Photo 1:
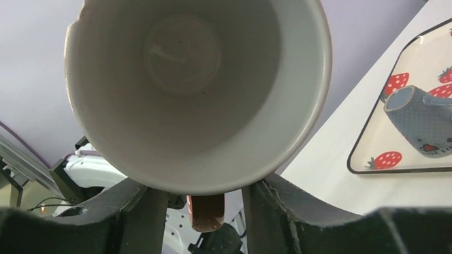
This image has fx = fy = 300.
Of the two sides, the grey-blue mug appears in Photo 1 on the right.
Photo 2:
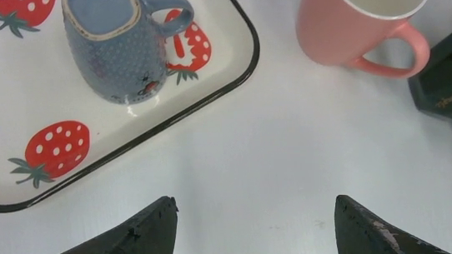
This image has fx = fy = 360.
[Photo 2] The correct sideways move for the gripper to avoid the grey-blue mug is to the right.
